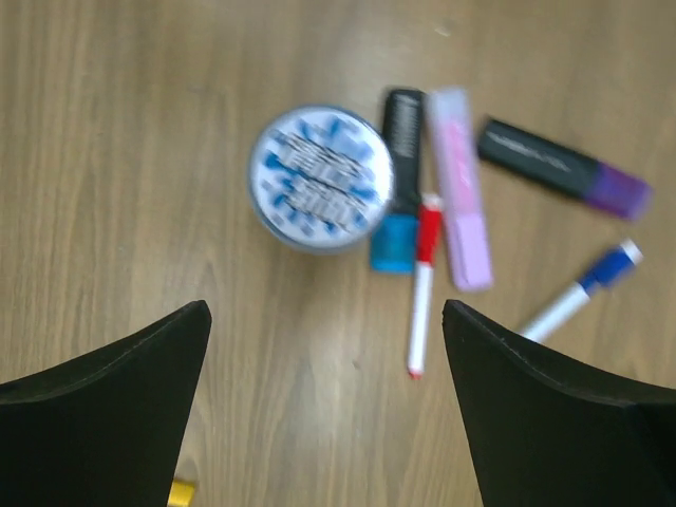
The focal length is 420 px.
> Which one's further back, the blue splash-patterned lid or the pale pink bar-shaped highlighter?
the pale pink bar-shaped highlighter
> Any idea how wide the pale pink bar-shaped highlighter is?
roughly 1 in
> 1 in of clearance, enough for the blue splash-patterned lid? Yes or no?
no
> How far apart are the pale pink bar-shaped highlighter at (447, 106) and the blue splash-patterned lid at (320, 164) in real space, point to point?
roughly 4 in
